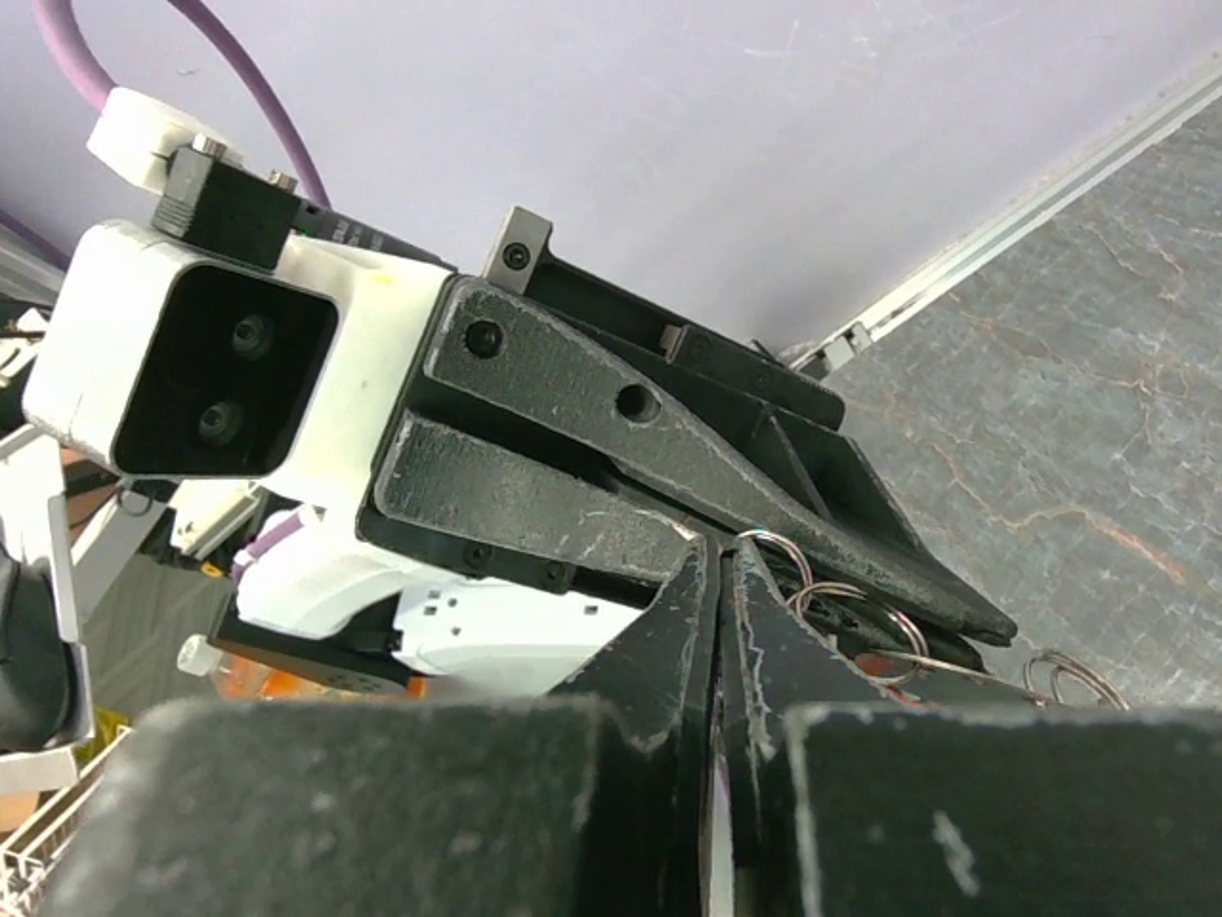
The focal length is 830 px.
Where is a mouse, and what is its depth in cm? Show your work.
Location: (16, 686)
Endpoints: (15, 562), (15, 749)
Size in the image = 749 - 562 = 187 px
Real size ~ 9.7 cm
Depth = focal length * real size / size in the image = 830 * 9.7 / 187 = 43.1 cm
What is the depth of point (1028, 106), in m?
0.644
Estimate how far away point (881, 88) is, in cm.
60.2
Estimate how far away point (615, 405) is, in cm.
16.5
